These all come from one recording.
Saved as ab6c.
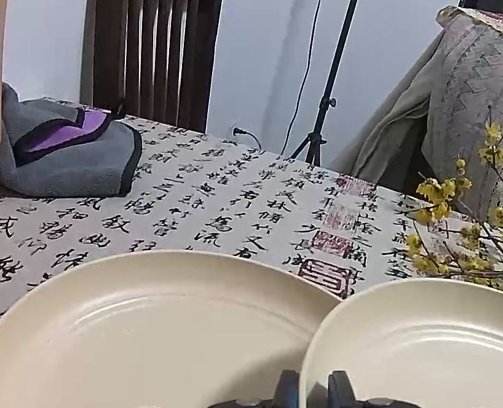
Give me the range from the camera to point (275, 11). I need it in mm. 1519 mm.
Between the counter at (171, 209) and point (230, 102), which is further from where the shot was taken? Point (230, 102).
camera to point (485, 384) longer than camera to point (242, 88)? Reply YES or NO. NO.
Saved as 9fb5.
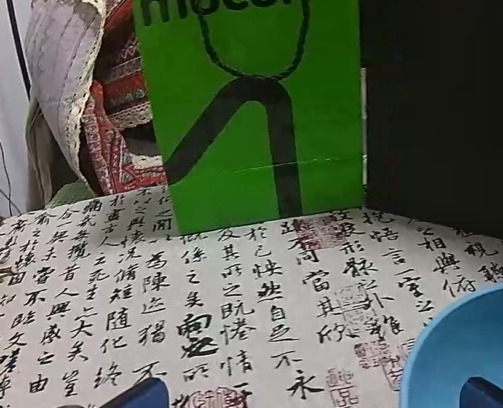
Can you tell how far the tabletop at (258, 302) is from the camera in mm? 327 mm.
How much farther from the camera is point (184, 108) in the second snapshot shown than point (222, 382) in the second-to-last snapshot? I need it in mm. 170 mm.
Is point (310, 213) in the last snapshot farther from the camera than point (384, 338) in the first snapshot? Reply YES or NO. YES.
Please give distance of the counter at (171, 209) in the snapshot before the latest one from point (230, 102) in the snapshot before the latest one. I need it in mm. 1084 mm.
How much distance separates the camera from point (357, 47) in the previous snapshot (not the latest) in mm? 1560 mm.
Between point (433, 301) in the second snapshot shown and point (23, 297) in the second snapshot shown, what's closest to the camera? Point (433, 301) in the second snapshot shown.
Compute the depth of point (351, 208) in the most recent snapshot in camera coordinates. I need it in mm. 423 mm.
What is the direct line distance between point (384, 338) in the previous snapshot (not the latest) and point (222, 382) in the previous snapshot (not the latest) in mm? 79 mm.
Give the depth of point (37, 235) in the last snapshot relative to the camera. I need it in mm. 473 mm.
